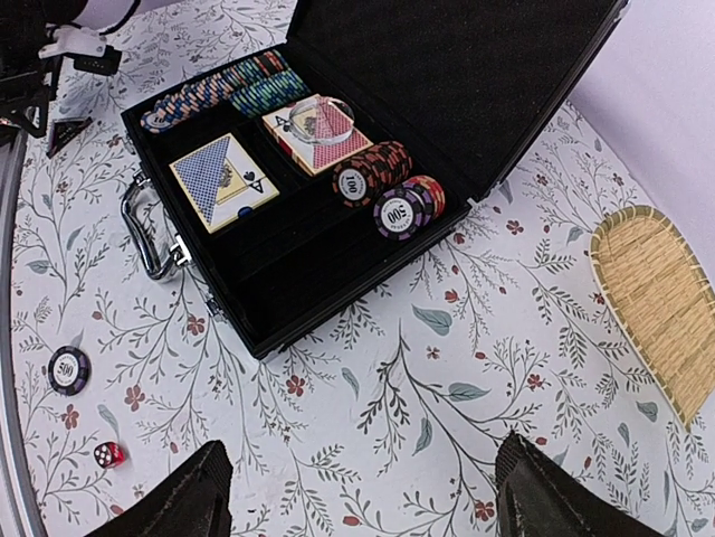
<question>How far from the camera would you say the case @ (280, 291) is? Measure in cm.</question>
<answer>26.3 centimeters.</answer>
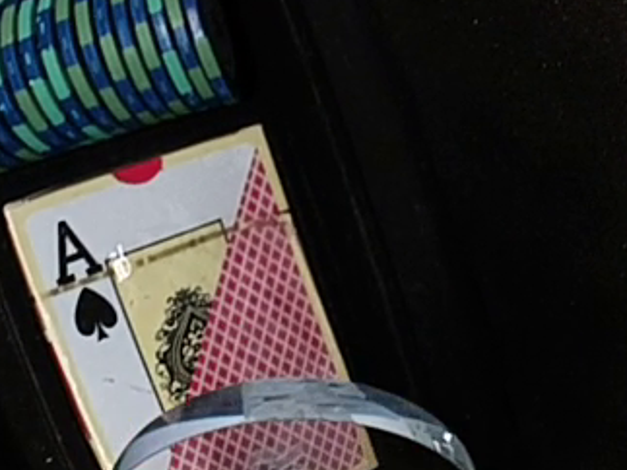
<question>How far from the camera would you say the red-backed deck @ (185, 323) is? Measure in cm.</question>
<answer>14.7 centimeters.</answer>
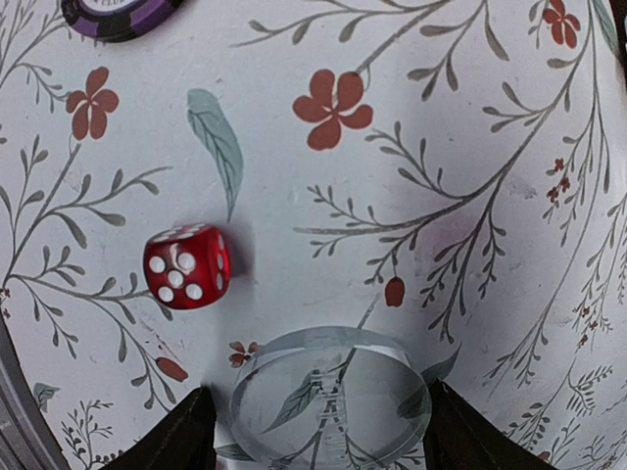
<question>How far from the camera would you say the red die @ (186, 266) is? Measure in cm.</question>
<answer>6.5 centimeters.</answer>
